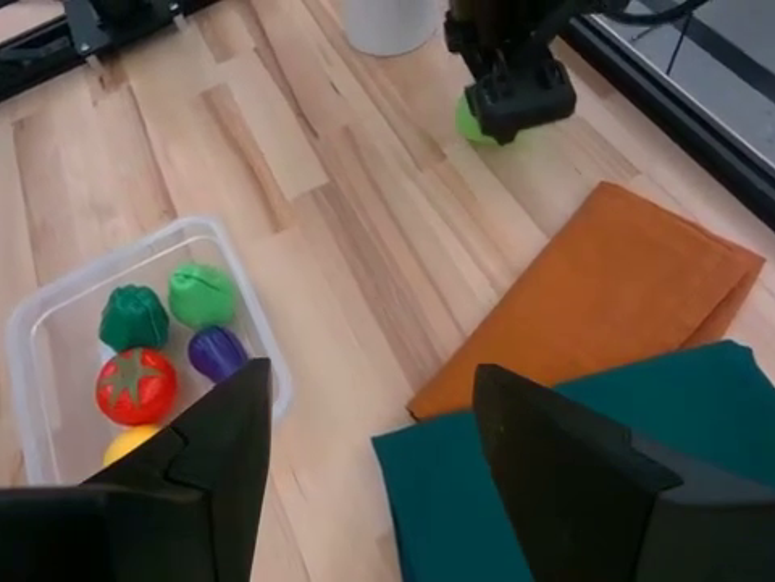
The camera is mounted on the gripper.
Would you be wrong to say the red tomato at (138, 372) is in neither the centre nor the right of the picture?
No
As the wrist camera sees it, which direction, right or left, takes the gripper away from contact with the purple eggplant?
Right
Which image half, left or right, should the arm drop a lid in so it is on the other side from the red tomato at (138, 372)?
Right
